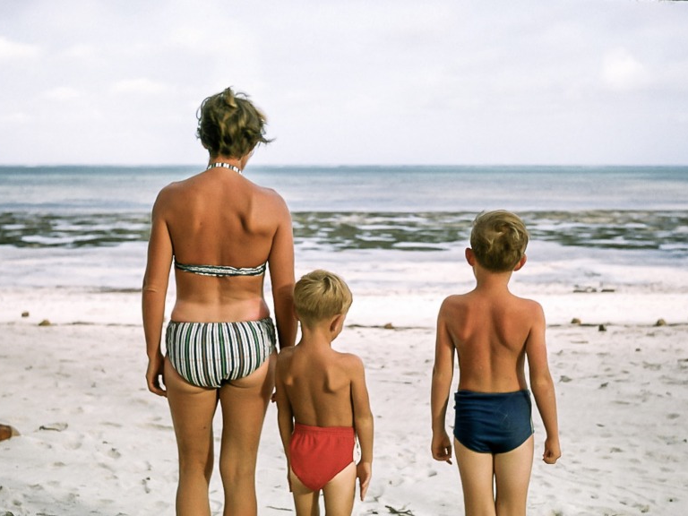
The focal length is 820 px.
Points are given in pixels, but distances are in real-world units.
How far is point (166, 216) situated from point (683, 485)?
3097mm

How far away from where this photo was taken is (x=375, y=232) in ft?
74.2

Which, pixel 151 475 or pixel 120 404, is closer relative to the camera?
pixel 151 475

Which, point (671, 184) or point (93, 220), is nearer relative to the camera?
point (93, 220)

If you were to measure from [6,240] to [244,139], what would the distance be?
18966 mm

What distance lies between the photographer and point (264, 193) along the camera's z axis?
2.78 metres

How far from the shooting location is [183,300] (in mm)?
2819

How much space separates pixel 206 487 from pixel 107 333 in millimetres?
5713

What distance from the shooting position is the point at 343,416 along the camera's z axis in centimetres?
280

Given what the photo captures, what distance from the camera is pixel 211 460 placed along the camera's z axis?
299cm

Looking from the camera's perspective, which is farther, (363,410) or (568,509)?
(568,509)

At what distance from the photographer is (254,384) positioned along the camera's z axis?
283 cm

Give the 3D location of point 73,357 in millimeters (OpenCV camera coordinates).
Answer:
(-2345, 867, 7118)

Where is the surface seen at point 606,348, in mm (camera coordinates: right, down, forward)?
(2406, 835, 7503)

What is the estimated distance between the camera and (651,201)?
4182 cm

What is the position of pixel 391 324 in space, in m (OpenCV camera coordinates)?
(0.50, 0.71, 8.66)

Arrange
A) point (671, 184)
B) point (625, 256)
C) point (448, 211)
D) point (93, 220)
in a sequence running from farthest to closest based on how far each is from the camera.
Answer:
1. point (671, 184)
2. point (448, 211)
3. point (93, 220)
4. point (625, 256)

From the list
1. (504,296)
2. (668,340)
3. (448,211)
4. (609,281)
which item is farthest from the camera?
(448,211)

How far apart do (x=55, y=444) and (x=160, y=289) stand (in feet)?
8.13

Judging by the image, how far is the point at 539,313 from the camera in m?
2.68

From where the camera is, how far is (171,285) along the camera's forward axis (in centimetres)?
1242

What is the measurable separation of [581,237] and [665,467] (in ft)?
56.6

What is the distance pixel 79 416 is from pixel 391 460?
7.14 ft
